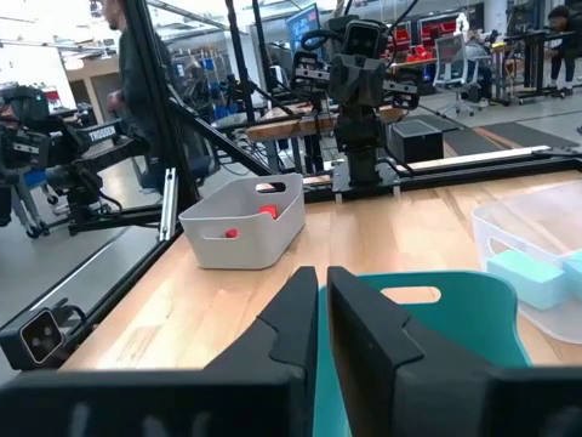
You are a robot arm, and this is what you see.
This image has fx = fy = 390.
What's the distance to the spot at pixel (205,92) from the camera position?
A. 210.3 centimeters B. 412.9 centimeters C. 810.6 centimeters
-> A.
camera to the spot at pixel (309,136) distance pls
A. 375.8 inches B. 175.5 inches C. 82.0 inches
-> C.
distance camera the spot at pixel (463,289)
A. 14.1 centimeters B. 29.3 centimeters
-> B.
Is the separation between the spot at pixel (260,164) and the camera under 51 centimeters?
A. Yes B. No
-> B.
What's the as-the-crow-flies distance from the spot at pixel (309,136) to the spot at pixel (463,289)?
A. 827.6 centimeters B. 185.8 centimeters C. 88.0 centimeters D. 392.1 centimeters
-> B.
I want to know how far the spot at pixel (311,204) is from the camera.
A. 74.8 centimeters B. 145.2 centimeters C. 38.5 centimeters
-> A.
